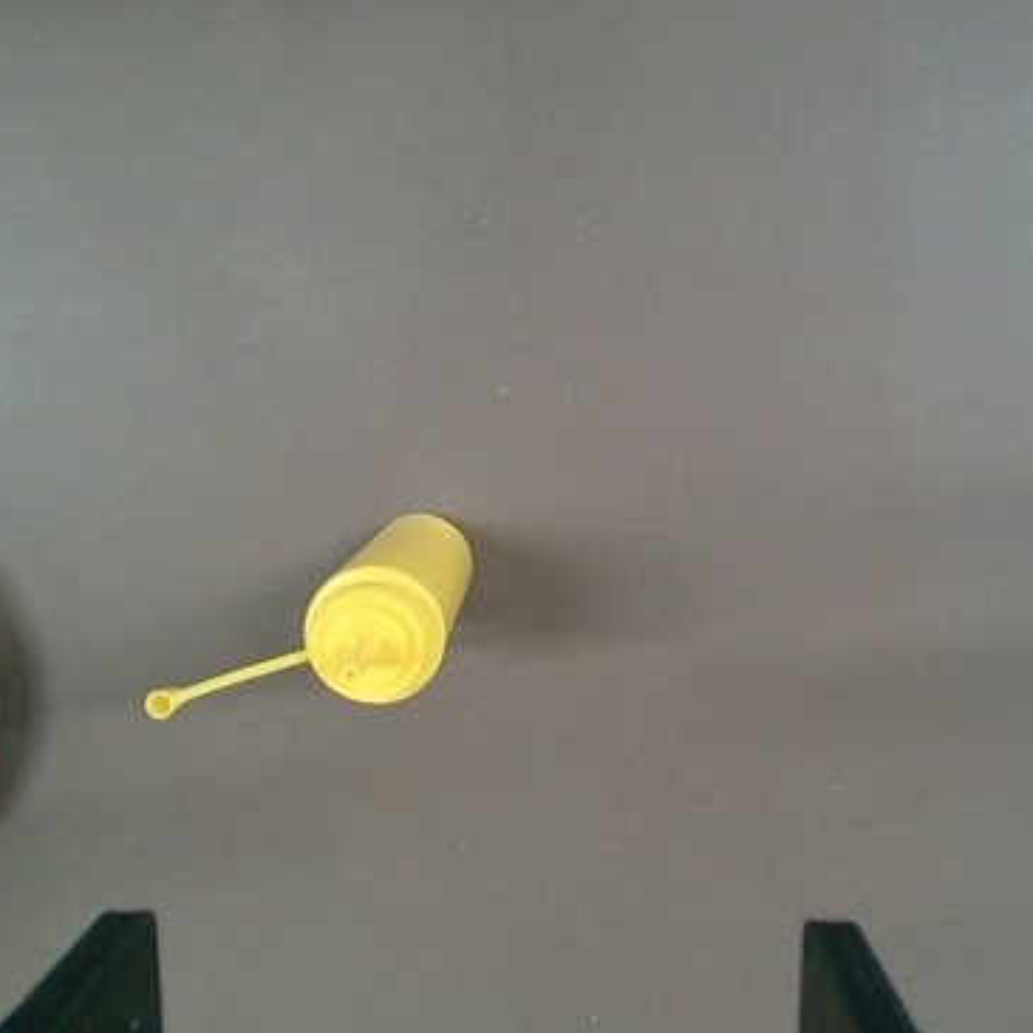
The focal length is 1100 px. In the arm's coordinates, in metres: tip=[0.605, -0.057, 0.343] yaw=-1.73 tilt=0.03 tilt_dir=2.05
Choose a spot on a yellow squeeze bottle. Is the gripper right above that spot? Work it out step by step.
Yellow squeeze bottle: pixel (380, 618)
Where the gripper would land: (548, 575)
Gap right in the picture ≈ -0.051 m
Gap up in the picture ≈ 0.010 m, ignoring height (the point only appears below the landing spot because of the viewpoint)
Picture right, in the arm's axes = (cos(yaw), sin(yaw)) = (cos(-1.73), sin(-1.73)) = (-0.159, -0.987)
Picture up, in the arm's axes = (-sin(yaw), cos(yaw)) = (0.987, -0.159)
Move = gap right * picture right + gap up * picture up = -0.051 * (-0.159, -0.987) + 0.010 * (0.987, -0.159) = (0.018, 0.049) m
Goal = tip + move = (0.605, -0.057) + (0.018, 0.049) = (0.623, -0.008) m
Length of the move = sqrt(0.018^2 + 0.049^2) = 0.052 m
Lined up (within 0.02 m)? 0.052 >= 0.02, so no
